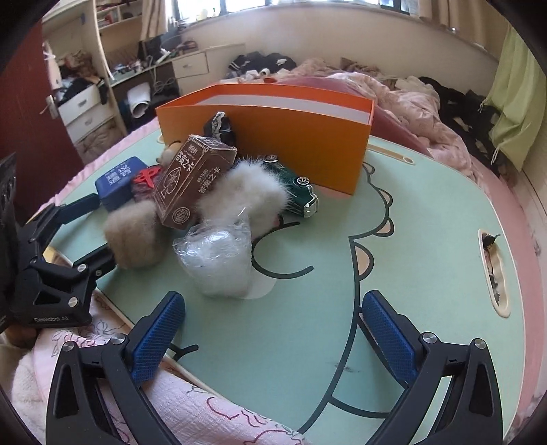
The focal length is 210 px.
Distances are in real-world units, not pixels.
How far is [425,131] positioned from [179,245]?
732 mm

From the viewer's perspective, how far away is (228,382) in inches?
3.33

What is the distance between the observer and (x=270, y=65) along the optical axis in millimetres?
1034

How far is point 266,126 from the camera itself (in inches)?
6.57

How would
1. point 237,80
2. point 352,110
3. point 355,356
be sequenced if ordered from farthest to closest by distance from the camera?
point 237,80 → point 352,110 → point 355,356

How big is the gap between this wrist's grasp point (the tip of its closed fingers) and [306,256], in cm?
3.1

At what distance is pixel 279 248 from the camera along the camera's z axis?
142 millimetres

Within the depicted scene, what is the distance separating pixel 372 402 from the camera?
0.241 ft

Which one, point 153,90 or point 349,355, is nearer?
point 349,355

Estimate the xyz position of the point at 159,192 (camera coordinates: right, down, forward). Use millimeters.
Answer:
(-82, -29, 133)

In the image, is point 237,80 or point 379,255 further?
point 237,80

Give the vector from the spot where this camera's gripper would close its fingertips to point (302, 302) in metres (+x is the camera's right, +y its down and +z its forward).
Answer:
(0.015, 0.003, -0.013)

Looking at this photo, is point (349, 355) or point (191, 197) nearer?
point (349, 355)

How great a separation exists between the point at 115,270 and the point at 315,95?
0.969 feet

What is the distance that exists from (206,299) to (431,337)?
0.386 feet

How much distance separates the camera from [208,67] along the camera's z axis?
103.7 centimetres

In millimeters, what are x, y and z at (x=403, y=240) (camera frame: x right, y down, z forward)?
(104, 6, 146)

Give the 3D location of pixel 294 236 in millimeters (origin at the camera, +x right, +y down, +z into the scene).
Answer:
(15, 2, 149)

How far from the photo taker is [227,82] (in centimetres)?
110.1

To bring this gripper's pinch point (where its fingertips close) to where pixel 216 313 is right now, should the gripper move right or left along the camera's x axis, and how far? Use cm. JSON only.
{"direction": "left", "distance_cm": 3.4}

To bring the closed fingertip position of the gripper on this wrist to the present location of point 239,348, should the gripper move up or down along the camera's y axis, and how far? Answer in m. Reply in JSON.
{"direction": "down", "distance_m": 0.024}

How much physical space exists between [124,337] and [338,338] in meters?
0.104

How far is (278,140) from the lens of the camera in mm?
173

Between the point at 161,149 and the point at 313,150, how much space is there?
0.222m

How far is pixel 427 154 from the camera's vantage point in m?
0.274

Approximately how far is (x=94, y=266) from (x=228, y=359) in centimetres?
10.5

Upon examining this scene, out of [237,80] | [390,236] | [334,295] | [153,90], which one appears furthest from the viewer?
[153,90]
